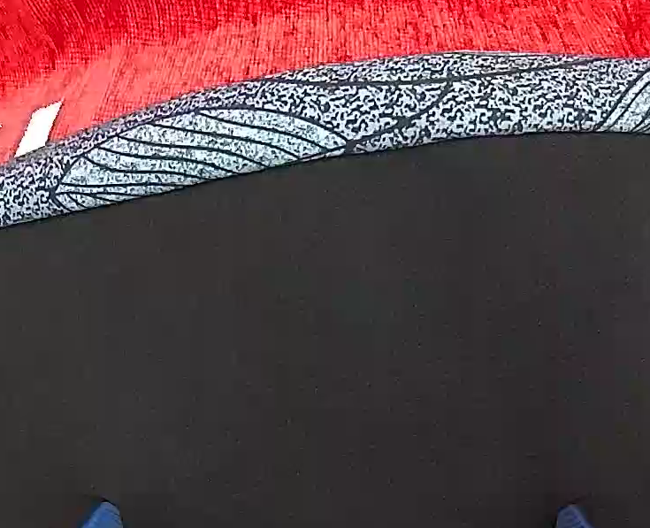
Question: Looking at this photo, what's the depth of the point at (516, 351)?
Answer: About 12.2 cm

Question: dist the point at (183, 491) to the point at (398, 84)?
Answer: About 12.1 cm

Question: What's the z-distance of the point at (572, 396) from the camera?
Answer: About 11.5 cm

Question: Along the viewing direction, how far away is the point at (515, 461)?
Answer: About 11.0 cm

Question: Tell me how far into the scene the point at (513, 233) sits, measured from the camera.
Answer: About 13.6 cm

